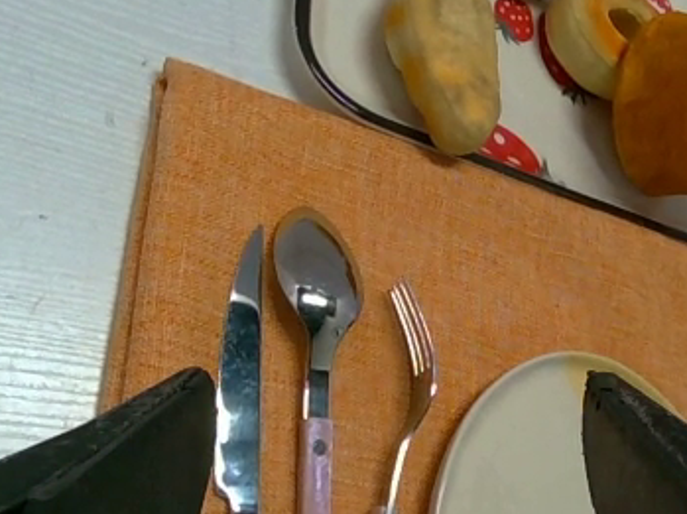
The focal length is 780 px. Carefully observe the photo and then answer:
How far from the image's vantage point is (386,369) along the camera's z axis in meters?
0.344

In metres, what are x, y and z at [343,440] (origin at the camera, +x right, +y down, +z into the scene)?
(0.000, 0.077, 0.322)

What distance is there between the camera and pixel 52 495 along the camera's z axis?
8.8 centimetres

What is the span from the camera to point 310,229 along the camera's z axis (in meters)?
0.346

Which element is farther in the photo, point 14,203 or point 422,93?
point 422,93

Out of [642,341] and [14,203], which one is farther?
[642,341]

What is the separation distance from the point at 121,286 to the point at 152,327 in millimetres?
25

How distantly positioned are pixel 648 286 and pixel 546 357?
106 mm

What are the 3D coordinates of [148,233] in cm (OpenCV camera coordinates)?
(-7.4, -0.9, 30.6)

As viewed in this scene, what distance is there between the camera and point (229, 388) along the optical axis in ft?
0.991

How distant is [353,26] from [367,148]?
0.076 metres

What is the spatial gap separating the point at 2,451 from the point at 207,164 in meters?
0.134

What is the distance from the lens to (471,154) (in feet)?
1.340

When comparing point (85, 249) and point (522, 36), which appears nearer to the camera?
point (85, 249)

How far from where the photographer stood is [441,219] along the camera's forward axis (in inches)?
15.17

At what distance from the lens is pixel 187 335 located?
298mm

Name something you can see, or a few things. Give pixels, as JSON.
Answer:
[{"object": "small smooth orange donut ring", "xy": [597, 18]}]

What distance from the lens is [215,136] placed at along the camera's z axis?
33.4 centimetres
